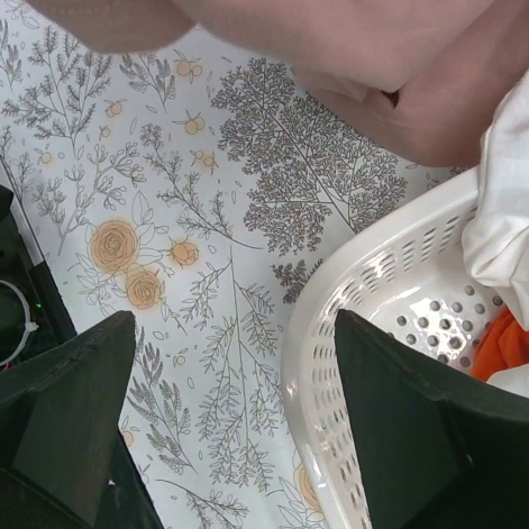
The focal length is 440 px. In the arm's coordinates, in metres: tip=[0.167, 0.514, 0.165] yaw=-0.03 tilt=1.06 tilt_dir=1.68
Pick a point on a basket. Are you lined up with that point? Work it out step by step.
Basket: pixel (399, 275)
Spot straight below the gripper: (293, 330)
Offset right in the picture ≈ 0.065 m
Offset up in the picture ≈ 0.031 m
Picture right, in the arm's axes = (cos(yaw), sin(yaw)) = (cos(-0.03), sin(-0.03)) = (1.000, -0.030)
Picture up, in the arm's axes = (-sin(yaw), cos(yaw)) = (0.030, 1.000)
Move = offset right · picture right + offset up · picture up = 0.065 · (1.000, -0.030) + 0.031 · (0.030, 1.000) = (0.066, 0.029) m
New position = tip + move = (0.167, 0.514) + (0.066, 0.029) = (0.233, 0.543) m
Distance to move = √(0.066² + 0.029²) = 0.072 m
Lined up (within 0.02 m)? 0.072 ≥ 0.02, so no
